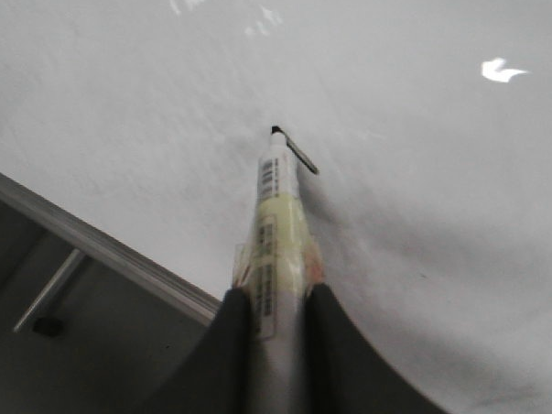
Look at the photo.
### Can you measure the spot at (492, 108) to the spot at (482, 344) (mm)? Just the number.
90

### Estimate how far from the lens the spot at (482, 344) is. Give it in mm. Just the number.
174

### What's the depth of the spot at (51, 205) in this frame (mm)? Just the number.
283

